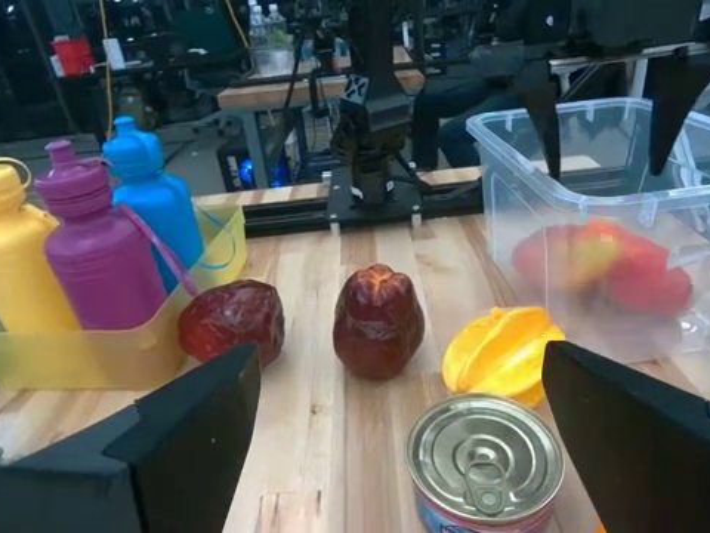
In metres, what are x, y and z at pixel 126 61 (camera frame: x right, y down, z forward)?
(-1.776, -1.593, 3.755)

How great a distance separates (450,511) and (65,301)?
0.35 m

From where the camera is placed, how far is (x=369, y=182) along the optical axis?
2.046ft

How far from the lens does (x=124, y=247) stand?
36.5 centimetres

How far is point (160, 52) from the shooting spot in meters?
3.88

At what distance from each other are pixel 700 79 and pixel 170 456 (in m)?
0.36

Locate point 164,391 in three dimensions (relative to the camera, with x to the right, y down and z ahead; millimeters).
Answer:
(-31, 20, 78)

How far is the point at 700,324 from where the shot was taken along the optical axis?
0.34 meters

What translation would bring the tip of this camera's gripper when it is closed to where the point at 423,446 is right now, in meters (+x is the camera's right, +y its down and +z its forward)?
(0.026, 0.082, 0.161)

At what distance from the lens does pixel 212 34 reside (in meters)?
3.90

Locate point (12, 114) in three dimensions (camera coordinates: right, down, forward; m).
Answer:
(-3.232, -1.431, 4.570)

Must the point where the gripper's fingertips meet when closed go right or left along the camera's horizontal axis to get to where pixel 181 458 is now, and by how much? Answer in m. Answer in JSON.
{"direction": "left", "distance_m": 0.038}

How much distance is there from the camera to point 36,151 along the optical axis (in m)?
4.67

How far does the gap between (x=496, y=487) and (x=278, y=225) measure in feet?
1.55

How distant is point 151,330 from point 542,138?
32.8cm

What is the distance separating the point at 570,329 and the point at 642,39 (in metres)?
0.20

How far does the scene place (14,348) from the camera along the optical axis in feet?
1.30

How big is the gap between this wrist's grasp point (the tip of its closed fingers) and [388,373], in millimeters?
269

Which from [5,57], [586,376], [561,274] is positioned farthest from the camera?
[5,57]

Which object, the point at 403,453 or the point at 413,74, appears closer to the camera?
the point at 403,453

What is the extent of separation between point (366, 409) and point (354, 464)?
0.05 m

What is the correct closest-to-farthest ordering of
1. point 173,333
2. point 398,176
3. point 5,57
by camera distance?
1. point 173,333
2. point 398,176
3. point 5,57

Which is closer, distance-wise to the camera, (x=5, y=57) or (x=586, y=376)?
(x=586, y=376)

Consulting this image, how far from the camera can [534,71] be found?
1.030ft

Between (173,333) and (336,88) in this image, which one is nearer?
(173,333)

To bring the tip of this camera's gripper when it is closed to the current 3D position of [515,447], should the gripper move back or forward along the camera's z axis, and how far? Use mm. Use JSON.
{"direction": "forward", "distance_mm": 152}

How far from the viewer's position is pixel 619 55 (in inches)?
12.03
